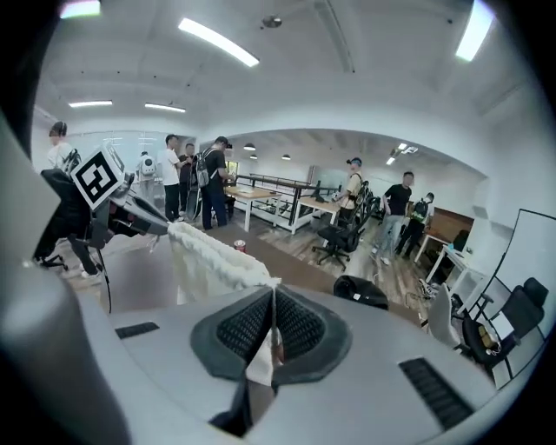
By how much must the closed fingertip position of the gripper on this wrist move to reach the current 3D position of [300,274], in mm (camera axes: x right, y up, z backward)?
(112, -188, -445)

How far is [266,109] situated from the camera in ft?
8.39

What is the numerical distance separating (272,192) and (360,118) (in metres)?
2.13

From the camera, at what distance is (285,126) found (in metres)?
2.41

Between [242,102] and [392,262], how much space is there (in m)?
5.36

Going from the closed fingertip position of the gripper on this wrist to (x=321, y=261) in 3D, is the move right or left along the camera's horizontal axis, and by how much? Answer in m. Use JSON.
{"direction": "right", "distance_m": 0.668}

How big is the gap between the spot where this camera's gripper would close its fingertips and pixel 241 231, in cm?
77.6

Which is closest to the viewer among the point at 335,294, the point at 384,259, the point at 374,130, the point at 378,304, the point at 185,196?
the point at 378,304

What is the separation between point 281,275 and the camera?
20.72 inches

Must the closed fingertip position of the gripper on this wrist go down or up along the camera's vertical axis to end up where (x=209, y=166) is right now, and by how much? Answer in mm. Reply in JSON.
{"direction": "up", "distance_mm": 768}

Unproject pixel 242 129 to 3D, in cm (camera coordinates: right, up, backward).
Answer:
(-90.1, 241.0, -307.0)

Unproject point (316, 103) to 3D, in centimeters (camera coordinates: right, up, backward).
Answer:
(76.1, 219.4, -195.1)

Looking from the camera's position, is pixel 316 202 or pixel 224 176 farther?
pixel 316 202

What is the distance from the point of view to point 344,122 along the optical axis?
1.79 meters

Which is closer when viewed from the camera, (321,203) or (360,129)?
(360,129)

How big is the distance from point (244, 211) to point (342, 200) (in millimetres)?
2520

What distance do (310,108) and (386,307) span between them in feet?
9.84

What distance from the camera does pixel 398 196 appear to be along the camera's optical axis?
1864 mm

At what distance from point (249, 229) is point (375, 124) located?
9.707ft

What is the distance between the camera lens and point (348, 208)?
2.18 m

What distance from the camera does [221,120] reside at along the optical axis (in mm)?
3487

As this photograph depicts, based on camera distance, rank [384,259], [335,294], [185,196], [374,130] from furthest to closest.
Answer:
[185,196] > [384,259] > [374,130] > [335,294]

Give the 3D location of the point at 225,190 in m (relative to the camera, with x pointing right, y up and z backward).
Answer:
(-0.941, 0.534, -2.306)

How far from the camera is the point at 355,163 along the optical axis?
208.4 cm

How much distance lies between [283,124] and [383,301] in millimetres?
3111

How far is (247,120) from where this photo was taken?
2930 millimetres
